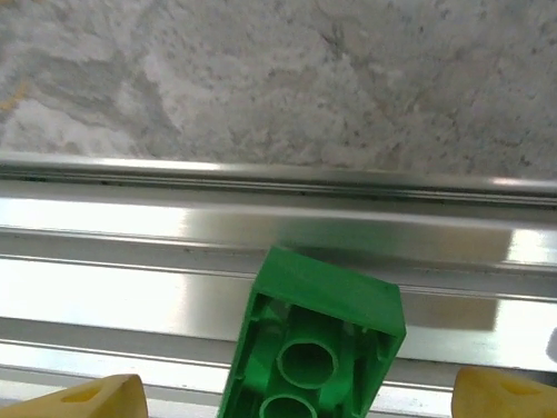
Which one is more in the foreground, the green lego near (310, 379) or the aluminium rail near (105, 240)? The green lego.
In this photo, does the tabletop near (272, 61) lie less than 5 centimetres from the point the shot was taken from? No.
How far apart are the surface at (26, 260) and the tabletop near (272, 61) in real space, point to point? 8.6 centimetres.
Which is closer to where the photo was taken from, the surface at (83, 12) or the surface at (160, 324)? The surface at (83, 12).
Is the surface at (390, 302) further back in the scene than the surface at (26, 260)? No.
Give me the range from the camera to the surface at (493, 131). 8.8 centimetres.
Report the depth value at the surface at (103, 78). 9.9 centimetres.
